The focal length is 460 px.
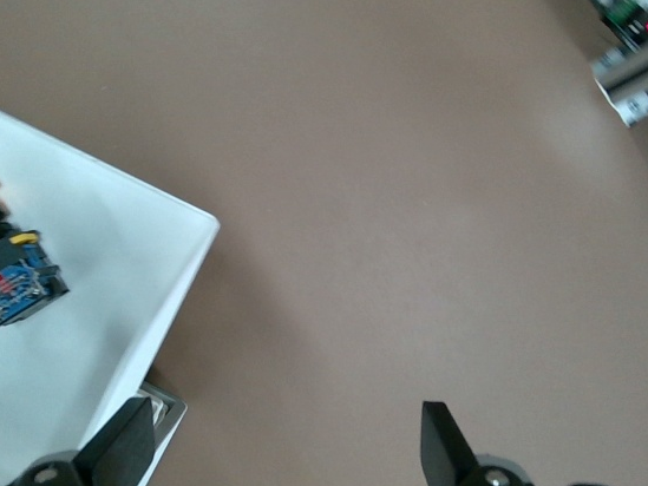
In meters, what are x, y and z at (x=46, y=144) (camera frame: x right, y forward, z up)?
(-0.170, 0.277, 0.060)

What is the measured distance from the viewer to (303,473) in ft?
1.581

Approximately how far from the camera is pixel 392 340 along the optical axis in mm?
487

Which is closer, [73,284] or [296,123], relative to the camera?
[73,284]

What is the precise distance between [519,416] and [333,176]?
1.076 feet

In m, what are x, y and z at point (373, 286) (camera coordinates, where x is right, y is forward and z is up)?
(0.053, 0.487, -0.046)

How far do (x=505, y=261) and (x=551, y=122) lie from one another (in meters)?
0.160

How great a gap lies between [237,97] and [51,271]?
292 mm

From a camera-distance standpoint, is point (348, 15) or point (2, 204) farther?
point (348, 15)

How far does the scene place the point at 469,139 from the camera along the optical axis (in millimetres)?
493

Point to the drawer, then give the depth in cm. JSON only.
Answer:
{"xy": [106, 315], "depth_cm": 27.6}

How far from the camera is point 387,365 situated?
0.486m

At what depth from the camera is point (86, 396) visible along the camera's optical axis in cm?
27.3

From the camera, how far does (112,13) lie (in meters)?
0.485

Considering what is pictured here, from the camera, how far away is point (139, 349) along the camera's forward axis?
277 mm

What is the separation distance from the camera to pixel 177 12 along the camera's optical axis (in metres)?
0.486

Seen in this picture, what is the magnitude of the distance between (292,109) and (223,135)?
0.256 ft

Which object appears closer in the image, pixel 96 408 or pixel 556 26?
pixel 96 408
